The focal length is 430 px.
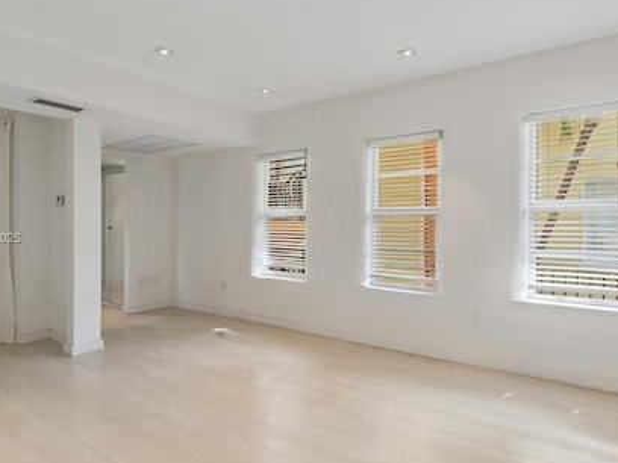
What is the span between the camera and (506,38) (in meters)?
3.32

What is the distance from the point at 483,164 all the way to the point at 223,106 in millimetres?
3009

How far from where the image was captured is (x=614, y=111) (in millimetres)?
3289

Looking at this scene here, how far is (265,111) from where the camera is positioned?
17.9 ft

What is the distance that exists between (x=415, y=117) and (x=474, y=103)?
58cm

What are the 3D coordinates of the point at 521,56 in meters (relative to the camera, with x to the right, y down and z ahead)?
(1.83, -1.50, 3.66)

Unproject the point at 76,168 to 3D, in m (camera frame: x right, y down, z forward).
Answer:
(-2.30, -0.62, 4.23)

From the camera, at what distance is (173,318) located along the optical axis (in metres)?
5.92

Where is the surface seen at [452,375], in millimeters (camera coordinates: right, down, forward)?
(1234, 1248, 3628)

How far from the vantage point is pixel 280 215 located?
217 inches

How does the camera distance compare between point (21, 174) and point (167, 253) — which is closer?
point (21, 174)

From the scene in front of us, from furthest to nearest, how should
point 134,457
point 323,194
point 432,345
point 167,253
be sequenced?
point 167,253 > point 323,194 > point 432,345 > point 134,457

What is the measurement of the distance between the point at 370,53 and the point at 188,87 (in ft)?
6.50

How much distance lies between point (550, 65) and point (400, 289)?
2.43 metres

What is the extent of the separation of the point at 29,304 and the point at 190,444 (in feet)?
11.1

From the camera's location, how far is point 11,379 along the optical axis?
3514 millimetres

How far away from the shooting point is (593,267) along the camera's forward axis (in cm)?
340

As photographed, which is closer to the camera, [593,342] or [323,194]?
[593,342]

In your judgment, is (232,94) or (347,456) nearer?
(347,456)

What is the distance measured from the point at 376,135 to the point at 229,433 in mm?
3248

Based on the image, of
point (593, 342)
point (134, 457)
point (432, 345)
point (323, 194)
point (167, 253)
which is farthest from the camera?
point (167, 253)

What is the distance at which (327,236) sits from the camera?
4.96 meters

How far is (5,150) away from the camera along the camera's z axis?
15.3ft
